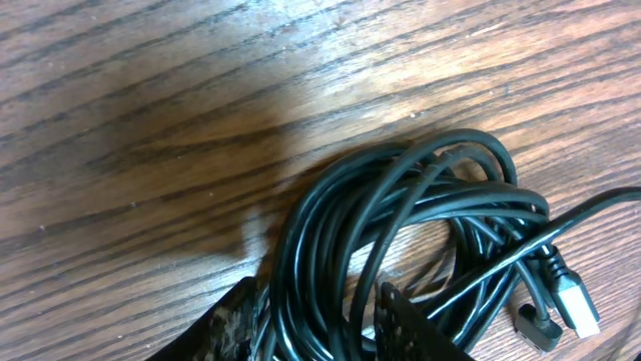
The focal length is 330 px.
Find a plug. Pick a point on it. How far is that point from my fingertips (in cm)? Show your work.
Where the fingertips would meet: pixel (317, 296), depth ~ 9.5 cm
Plug: pixel (573, 301), depth ~ 11.6 cm
Forward = object depth - fingertip depth = 11.6 - 9.5 = 2.1 cm
Right of the fingertips ~ 9.2 cm
Down from the fingertips ~ 1.0 cm
Total distance = sqrt(forward**2 + right**2 + down**2) = sqrt(2.1**2 + 9.2**2 + 1.0**2) = 9.5 cm
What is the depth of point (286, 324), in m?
0.104
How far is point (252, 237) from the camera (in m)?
0.107
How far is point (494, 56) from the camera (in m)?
0.110
